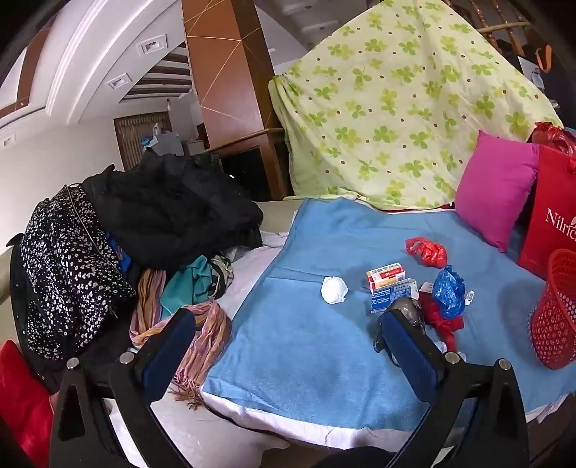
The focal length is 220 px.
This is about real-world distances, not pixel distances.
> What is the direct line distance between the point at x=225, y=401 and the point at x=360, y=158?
Between the point at x=225, y=401 and the point at x=360, y=158, the distance is 111.6 centimeters.
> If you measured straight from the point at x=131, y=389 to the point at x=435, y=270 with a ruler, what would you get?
Measured point to point, the point at x=131, y=389 and the point at x=435, y=270 are 59.5 centimeters apart.
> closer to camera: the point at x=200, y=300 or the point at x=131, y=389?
Of the point at x=131, y=389 and the point at x=200, y=300, the one nearer the lens is the point at x=131, y=389.
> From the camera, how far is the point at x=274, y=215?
From the viewpoint of this photo, the point at x=274, y=215 is 97.1 centimeters away.
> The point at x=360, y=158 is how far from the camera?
The estimated depth of the point at x=360, y=158 from the camera is 101.3 centimeters.
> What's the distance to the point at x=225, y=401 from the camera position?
Looking through the camera, the point at x=225, y=401 is about 33.9 centimeters away.
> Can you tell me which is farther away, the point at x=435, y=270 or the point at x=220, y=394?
Of the point at x=435, y=270 and the point at x=220, y=394, the one with the larger depth is the point at x=435, y=270.
